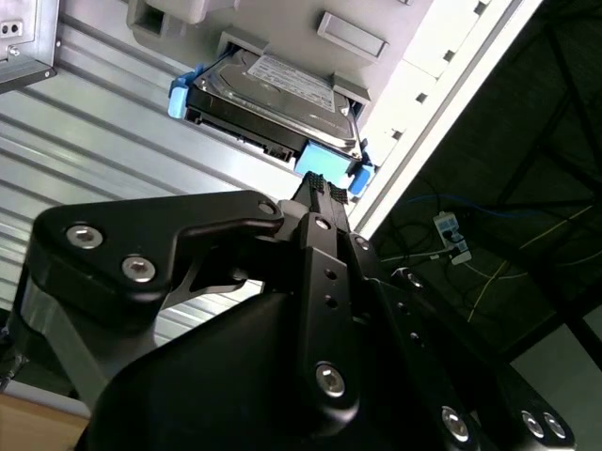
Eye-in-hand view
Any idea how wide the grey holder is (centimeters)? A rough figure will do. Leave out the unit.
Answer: 2
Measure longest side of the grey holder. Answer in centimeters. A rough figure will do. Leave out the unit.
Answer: 6
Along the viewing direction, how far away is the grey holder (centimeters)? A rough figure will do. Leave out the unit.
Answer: 30
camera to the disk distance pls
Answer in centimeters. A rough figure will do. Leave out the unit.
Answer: 22
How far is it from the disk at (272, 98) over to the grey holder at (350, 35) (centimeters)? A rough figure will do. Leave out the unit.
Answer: 13
